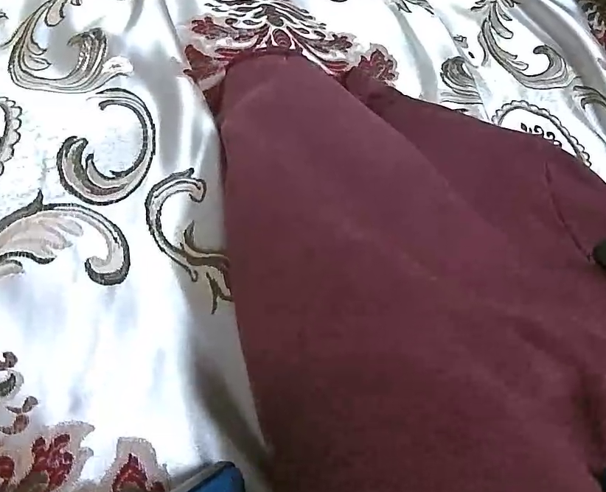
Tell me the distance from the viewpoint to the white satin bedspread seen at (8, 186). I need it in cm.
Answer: The white satin bedspread seen at (8, 186) sits about 20.3 cm away.
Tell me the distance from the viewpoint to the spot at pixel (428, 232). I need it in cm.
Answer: The spot at pixel (428, 232) sits about 20.5 cm away.
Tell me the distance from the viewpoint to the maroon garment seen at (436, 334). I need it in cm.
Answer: The maroon garment seen at (436, 334) sits about 15.7 cm away.
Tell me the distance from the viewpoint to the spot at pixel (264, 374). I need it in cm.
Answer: The spot at pixel (264, 374) sits about 16.0 cm away.
